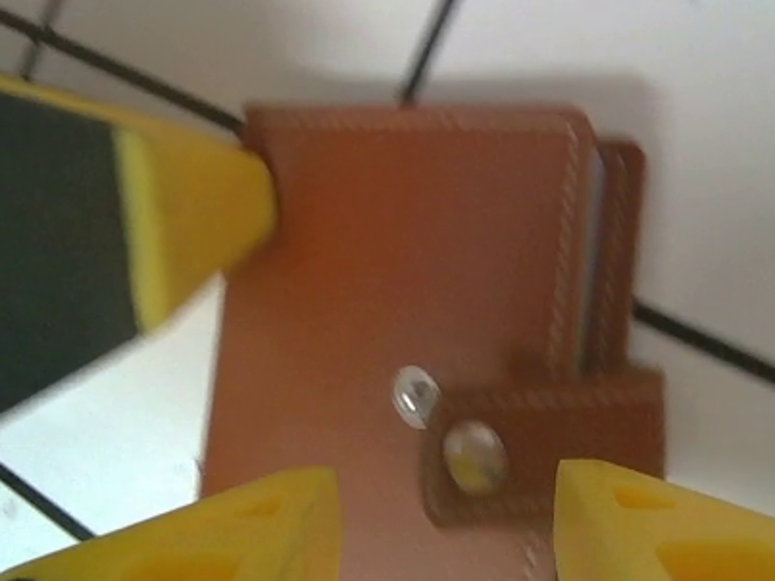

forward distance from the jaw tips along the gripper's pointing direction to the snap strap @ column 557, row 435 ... 1.0 inches
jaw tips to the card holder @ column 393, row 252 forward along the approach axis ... 2.1 inches
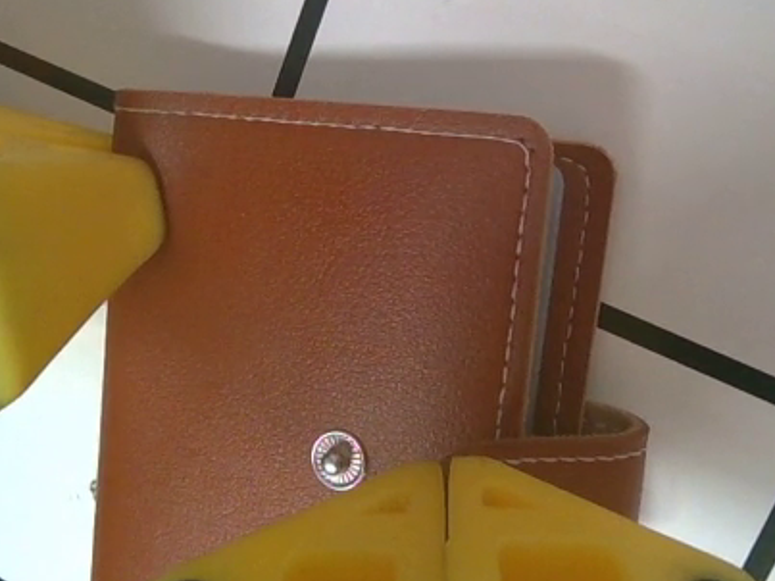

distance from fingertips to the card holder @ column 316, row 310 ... 1.3 inches
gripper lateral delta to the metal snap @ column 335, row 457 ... left: 0.6 inches
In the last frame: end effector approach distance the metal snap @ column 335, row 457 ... 0.6 inches
